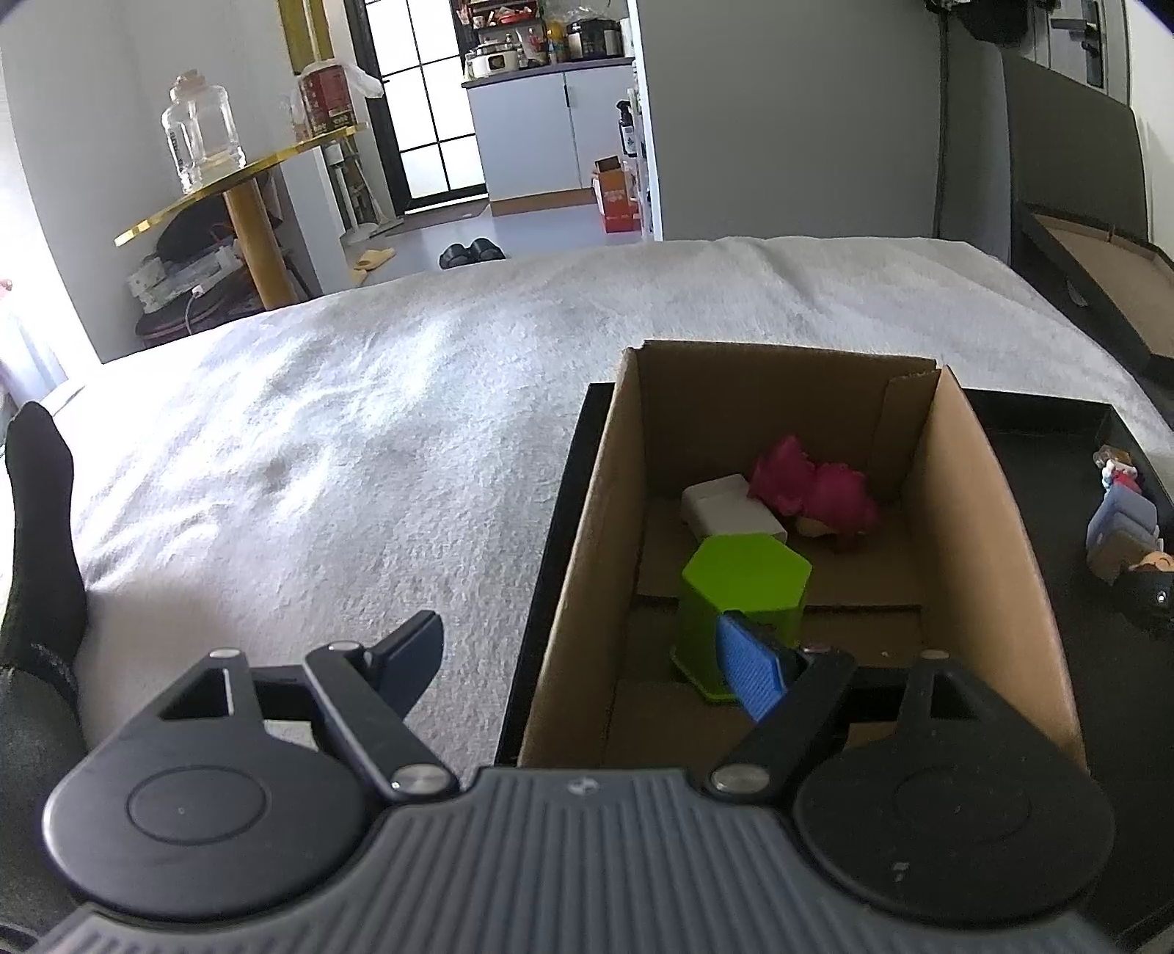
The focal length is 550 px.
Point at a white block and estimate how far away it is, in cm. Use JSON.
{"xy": [723, 503], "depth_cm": 24.0}
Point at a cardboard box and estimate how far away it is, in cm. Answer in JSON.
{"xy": [962, 514], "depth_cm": 17.2}
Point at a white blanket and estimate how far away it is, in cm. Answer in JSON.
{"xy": [331, 455], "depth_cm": 37.3}
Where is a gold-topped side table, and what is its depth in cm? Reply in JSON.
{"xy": [243, 191], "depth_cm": 74.2}
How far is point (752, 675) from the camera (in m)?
0.109
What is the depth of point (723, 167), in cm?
123.5
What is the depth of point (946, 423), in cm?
19.0
